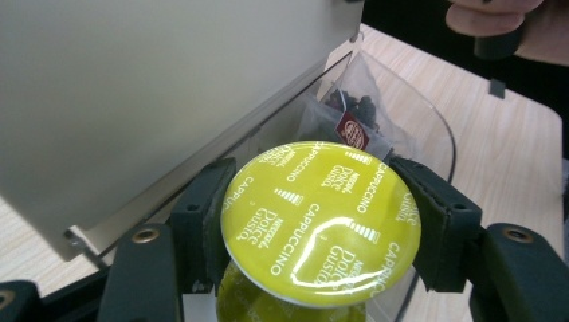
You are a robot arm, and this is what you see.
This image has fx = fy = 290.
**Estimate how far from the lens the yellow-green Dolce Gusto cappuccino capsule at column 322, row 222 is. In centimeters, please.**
6.8 centimeters.

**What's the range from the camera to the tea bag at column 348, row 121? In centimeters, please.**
14.6 centimeters.

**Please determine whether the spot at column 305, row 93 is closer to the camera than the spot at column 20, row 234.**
Yes.

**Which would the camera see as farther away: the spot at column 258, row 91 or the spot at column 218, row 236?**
The spot at column 258, row 91.

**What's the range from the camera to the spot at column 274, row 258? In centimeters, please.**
6.2 centimeters.

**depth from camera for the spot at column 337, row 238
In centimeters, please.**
6.5 centimeters.

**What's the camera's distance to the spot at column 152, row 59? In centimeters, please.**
7.1 centimeters.

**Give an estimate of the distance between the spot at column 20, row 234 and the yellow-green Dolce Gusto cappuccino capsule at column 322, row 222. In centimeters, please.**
21.9 centimeters.

